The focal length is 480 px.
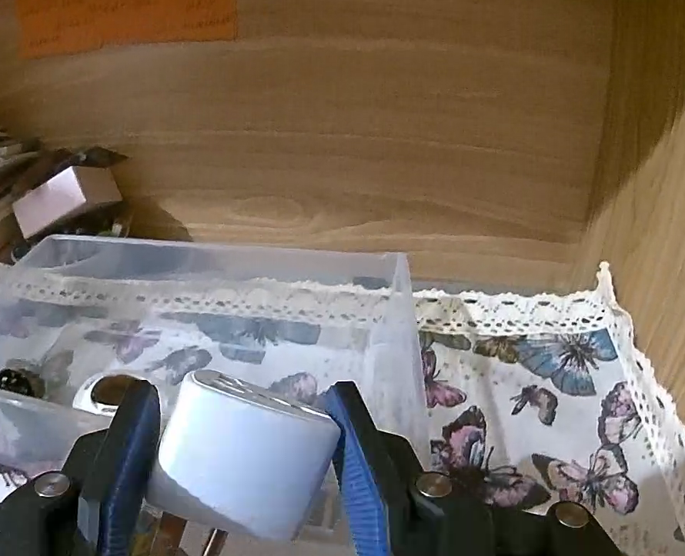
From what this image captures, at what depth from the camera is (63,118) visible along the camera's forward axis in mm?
361

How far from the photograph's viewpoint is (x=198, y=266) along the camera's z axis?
31.9cm

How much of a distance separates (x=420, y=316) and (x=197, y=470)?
0.29 m

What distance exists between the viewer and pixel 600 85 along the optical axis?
338 mm

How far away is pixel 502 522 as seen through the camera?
7.5 centimetres

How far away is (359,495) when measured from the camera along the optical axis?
0.279 feet

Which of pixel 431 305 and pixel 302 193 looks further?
pixel 302 193

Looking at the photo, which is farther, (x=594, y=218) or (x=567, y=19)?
(x=594, y=218)

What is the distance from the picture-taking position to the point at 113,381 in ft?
0.76

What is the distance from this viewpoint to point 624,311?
30.0cm

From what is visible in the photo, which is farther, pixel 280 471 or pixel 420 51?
pixel 420 51

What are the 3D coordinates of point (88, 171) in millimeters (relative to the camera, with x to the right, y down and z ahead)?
(-207, -90, 346)

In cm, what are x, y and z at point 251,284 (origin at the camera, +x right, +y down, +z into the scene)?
(-6.9, 0.5, 35.4)

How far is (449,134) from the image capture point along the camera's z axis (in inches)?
14.66

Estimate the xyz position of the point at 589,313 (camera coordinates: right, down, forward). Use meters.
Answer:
(0.201, 0.027, 0.345)

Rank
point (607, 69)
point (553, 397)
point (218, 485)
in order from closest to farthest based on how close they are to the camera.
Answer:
1. point (218, 485)
2. point (553, 397)
3. point (607, 69)

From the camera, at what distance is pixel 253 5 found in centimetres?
32.0

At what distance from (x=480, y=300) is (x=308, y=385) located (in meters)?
0.15

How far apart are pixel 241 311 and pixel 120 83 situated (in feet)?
0.73

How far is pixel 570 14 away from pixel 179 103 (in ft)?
1.10

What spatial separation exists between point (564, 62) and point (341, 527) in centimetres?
36.9

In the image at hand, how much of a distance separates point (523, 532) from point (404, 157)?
34.3 cm

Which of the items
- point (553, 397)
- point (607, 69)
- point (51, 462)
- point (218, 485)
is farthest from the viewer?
point (607, 69)
